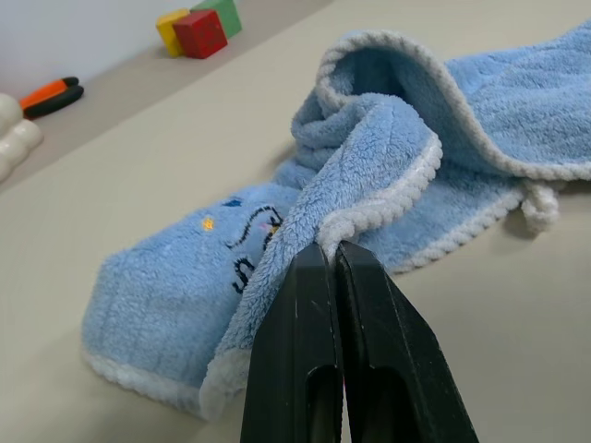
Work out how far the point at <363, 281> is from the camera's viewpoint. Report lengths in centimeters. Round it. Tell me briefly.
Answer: The point at <363, 281> appears at a camera distance of 7 cm.
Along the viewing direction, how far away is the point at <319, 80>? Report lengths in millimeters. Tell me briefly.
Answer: In camera coordinates, the point at <319, 80> has a depth of 147 mm.
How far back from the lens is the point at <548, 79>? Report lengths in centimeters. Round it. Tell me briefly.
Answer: In camera coordinates, the point at <548, 79> has a depth of 18 cm.
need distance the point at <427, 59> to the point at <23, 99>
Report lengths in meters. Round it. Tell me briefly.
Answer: The distance from the point at <427, 59> to the point at <23, 99> is 0.49 m.
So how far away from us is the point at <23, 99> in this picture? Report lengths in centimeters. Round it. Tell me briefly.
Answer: From the lens, the point at <23, 99> is about 43 cm away.
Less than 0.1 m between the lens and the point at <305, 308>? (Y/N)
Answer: Y
